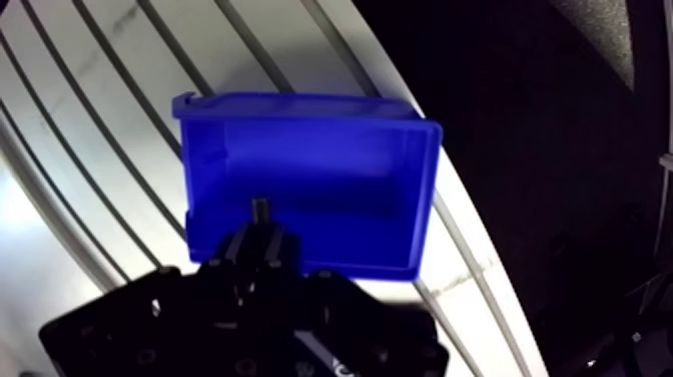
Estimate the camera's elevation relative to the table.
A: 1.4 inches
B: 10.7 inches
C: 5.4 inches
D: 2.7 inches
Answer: B
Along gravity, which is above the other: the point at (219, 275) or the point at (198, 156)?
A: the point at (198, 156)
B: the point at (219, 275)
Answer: B
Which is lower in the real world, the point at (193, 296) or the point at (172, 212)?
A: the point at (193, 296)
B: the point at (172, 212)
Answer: B
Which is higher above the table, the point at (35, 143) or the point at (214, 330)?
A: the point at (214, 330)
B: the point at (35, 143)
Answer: A
